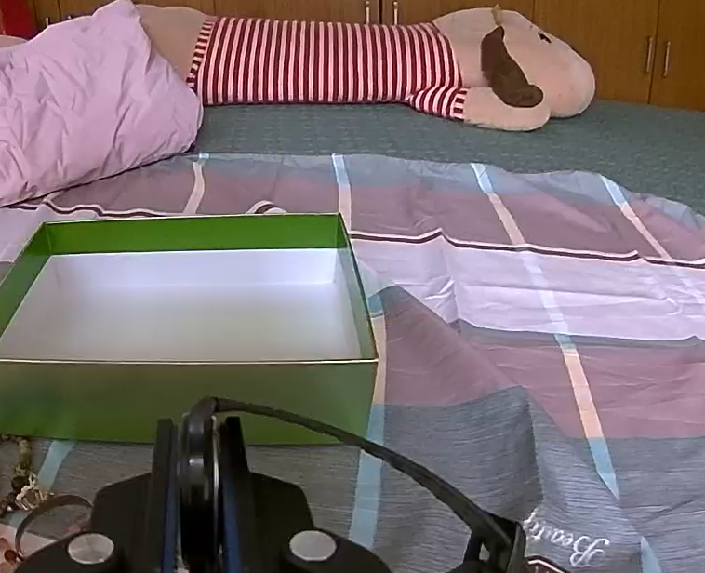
camera proximity the point at [361, 429] vs the box at [174, 337]: point at [361, 429]
camera-to-point at [224, 130] distance (cm): 92.0
the black disc at [197, 486] vs the point at [532, 321] farther: point at [532, 321]
depth to the point at [331, 297] (cm): 51.3
the box at [174, 337] to the black disc at [197, 486] straight line (cm): 38.0
the point at [153, 556]–the point at [224, 130] distance (cm): 91.7
front-most of the point at [57, 47], the point at [153, 556]: point at [153, 556]
camera range to the point at [285, 94] (cm): 105.3
